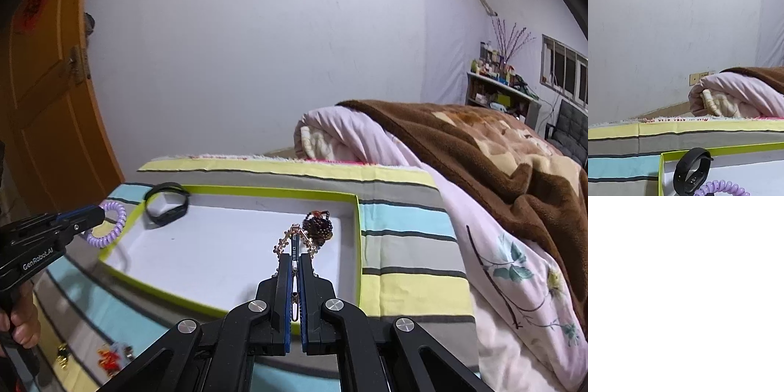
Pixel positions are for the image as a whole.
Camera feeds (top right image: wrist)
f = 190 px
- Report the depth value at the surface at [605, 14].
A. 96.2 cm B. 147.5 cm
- A
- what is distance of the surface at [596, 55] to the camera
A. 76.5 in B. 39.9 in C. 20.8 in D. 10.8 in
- B
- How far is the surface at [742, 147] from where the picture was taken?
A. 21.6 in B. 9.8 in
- B
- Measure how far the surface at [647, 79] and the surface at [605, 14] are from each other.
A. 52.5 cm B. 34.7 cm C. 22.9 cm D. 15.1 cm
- A
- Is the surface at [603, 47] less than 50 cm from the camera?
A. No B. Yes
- A
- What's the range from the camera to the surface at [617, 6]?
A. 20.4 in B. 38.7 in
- B
